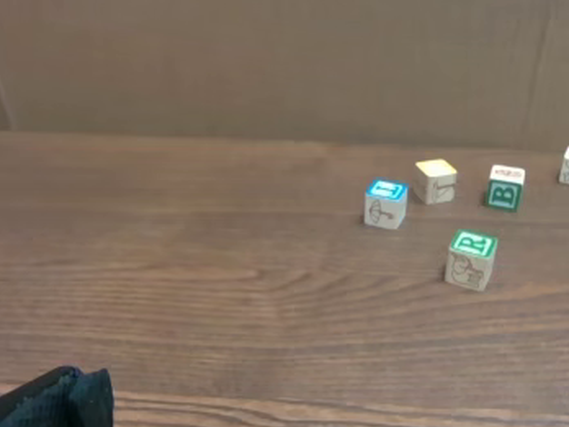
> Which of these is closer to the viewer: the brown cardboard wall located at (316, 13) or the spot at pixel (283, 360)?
The spot at pixel (283, 360), by the look of it.
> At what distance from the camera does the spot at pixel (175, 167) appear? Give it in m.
It's about 0.580 meters away.
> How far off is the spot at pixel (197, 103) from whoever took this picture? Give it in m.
Close to 0.662 meters.
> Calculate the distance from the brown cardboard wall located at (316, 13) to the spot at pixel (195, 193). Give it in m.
It comes to 0.235 meters.
